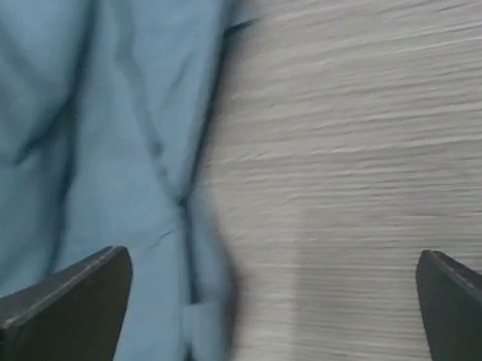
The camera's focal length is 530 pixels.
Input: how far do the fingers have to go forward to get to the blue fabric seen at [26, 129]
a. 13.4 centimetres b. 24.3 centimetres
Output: a
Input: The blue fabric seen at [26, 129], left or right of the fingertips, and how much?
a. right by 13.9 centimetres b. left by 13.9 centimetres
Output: b
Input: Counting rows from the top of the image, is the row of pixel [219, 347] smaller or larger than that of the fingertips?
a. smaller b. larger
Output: b
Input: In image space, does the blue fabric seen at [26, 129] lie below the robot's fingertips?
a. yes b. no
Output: b
